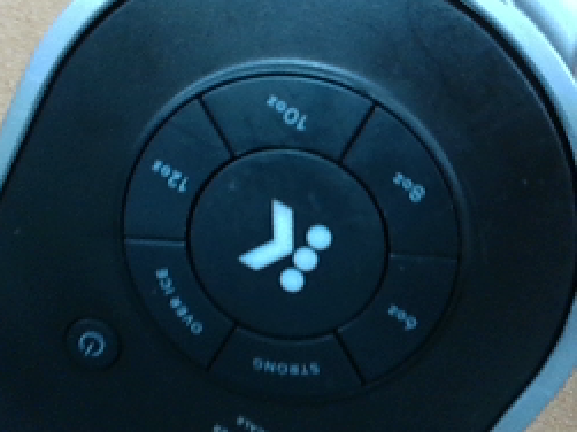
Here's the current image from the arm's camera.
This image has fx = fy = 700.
Q1. distance from camera to pixel [175, 290]?
A1. 14cm

Q2. please estimate depth for pixel [355, 375]
A2. 14cm

Q3. Along the viewing direction, how far away is pixel [352, 258]?
A3. 13cm

Q4. What distance is pixel [447, 405] from the camera at?
A4. 14cm

Q5. What's the range from the camera to pixel [233, 263]?
A5. 14cm

Q6. How far off is pixel [350, 430] from whoever took this picture?
A6. 15cm

